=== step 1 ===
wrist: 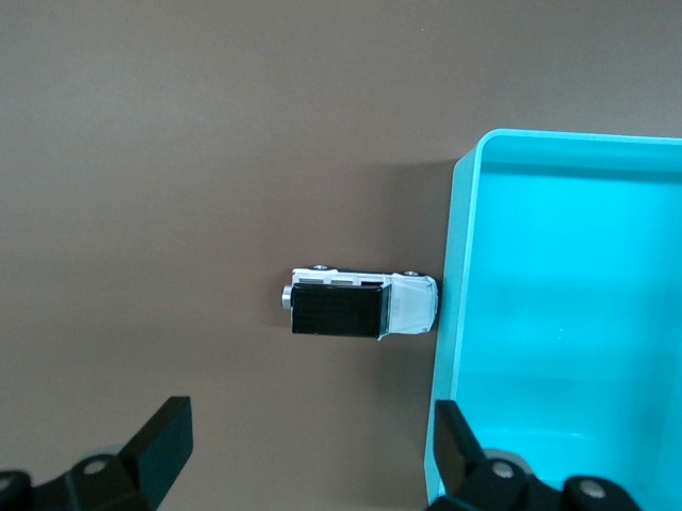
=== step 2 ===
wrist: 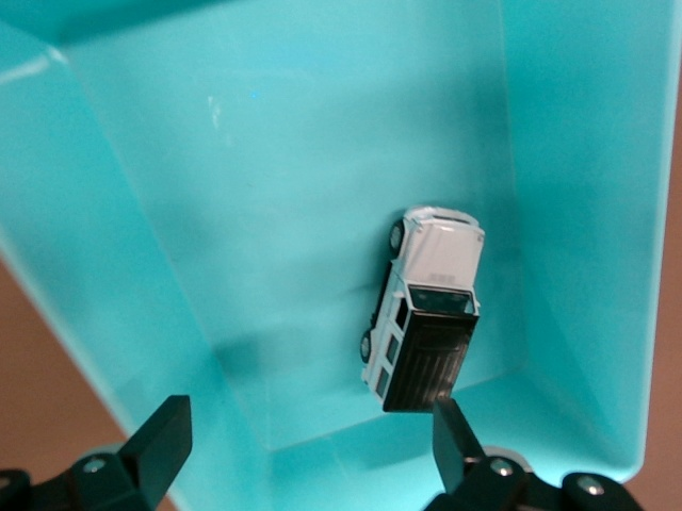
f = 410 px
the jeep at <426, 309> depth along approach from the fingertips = 3 in
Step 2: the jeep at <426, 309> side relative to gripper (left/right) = Right
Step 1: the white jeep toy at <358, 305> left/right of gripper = Right
